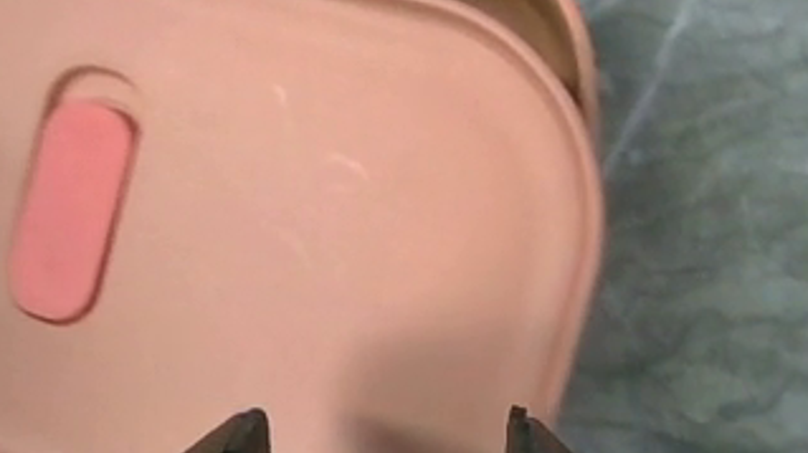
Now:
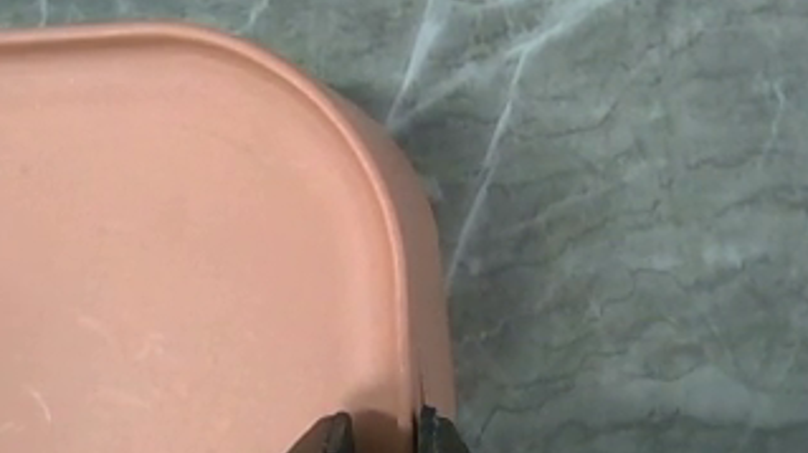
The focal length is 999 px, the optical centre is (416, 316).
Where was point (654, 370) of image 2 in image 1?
[796, 270]
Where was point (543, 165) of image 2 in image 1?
[711, 69]
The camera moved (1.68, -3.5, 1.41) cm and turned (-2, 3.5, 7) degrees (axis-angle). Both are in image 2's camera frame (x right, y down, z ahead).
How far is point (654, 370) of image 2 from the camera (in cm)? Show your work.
Match in image 1: (796, 270)
Lens distortion: small
Without the rotation = (796, 270) rotated by (2, -3.5, -7) degrees = (718, 195)
Disparity in y = 195 - 370 = -175 px
Pixels from centre = 195 - 316 = -121 px
Depth = (focal length · move down - pixels from centre · move ahead) / disparity = (999 · (-3.5) - (-121) · 1.41) / (-175) = (-3496.5 - (-170.61)) / (-175) = -3325.89 / (-175) = 19.0 cm
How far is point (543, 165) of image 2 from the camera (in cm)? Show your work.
Match in image 1: (711, 69)
Lens distortion: small
Without the rotation = (711, 69) rotated by (2, -3.5, -7) degrees = (614, 5)
Disparity in y = 5 - 165 = -160 px
Pixels from centre = 5 - 316 = -311 px
Depth = (focal length · move down - pixels from centre · move ahead) / disparity = (999 · (-3.5) - (-311) · 1.41) / (-160) = (-3496.5 - (-438.51)) / (-160) = -3057.99 / (-160) = 19.1 cm
